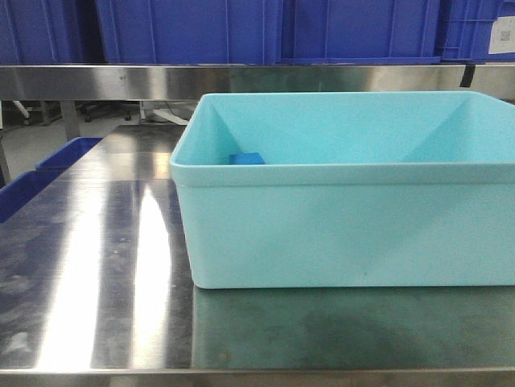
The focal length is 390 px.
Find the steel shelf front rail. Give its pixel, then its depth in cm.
(99, 82), 69.0 cm
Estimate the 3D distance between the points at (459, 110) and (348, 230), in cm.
29.7
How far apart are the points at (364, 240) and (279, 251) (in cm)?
5.9
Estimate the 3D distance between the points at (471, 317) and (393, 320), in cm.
5.9
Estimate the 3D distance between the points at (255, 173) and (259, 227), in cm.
4.1
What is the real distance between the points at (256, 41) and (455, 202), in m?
0.57
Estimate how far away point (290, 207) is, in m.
0.26
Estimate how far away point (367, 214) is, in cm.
26.7
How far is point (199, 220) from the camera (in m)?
0.26
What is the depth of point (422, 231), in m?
0.27
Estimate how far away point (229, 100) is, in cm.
46.5
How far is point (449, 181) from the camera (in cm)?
25.4
